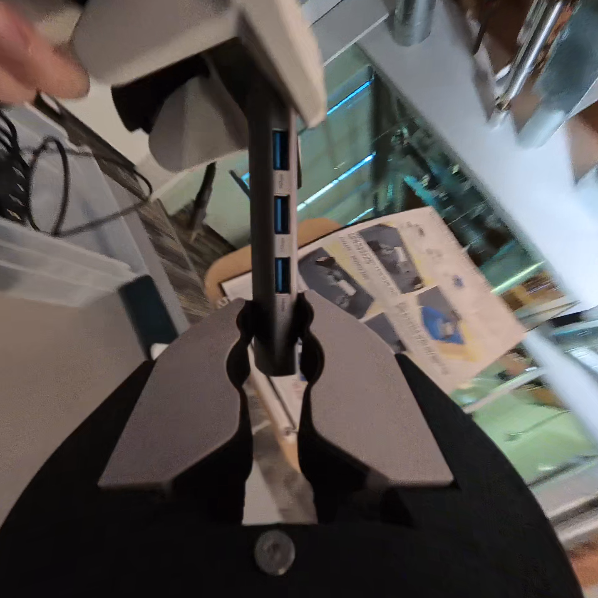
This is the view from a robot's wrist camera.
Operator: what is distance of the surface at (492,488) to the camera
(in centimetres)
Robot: ~6.3 centimetres
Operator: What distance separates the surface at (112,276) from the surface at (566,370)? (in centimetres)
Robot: ~429.5 centimetres
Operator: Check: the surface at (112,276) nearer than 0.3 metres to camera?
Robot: nope
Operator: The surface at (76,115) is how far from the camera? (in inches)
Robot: ~105.0 inches
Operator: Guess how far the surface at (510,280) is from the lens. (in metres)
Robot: ~4.094 metres
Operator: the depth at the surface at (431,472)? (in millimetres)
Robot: ~65 millimetres
